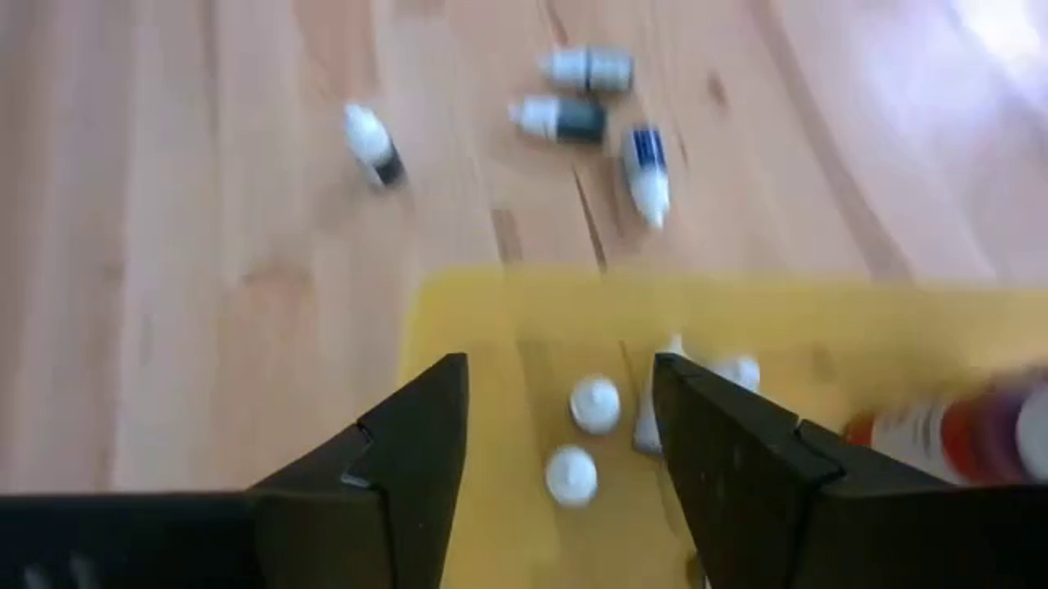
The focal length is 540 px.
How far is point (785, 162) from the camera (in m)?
0.26
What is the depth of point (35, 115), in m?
0.28
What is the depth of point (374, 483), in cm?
5.9
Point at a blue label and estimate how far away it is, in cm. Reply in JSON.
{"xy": [645, 136], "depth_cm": 24.7}
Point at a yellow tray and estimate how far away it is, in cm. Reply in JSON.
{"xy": [860, 346], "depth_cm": 23.1}
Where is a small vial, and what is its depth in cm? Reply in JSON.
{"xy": [559, 120], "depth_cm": 25.4}
